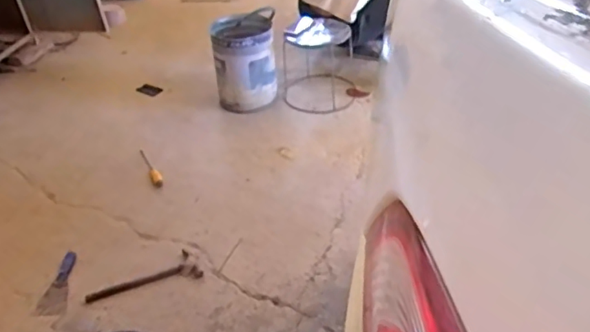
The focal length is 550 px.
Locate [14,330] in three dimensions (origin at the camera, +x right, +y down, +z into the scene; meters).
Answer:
(-0.776, 0.447, 1.560)

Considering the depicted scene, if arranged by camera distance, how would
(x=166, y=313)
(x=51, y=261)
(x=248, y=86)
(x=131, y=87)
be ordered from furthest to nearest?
(x=131, y=87) → (x=248, y=86) → (x=51, y=261) → (x=166, y=313)

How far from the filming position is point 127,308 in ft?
5.264

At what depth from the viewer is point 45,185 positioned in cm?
205.8

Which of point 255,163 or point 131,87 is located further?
point 131,87

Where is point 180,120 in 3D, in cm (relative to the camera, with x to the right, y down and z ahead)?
(-49.8, -20.1, 234.8)

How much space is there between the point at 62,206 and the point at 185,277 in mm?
601

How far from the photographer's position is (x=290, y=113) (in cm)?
239.0

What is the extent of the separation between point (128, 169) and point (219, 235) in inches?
20.95

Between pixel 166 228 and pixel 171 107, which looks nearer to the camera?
pixel 166 228

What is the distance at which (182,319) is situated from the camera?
154.7cm

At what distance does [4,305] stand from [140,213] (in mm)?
493

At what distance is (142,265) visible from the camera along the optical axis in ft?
5.675

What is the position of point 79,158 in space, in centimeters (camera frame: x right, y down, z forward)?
(-85.6, -3.4, 218.3)

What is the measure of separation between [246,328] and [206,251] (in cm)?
33.9

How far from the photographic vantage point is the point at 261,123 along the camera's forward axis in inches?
92.81

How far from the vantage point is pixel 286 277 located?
1.646m

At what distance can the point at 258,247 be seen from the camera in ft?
5.784

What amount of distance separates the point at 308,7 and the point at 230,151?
1078 millimetres

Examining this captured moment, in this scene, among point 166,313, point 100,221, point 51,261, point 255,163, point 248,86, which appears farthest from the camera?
point 248,86

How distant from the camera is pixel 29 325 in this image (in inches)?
61.95

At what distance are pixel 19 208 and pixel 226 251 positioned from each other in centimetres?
75.9

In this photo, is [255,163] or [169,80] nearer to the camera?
[255,163]
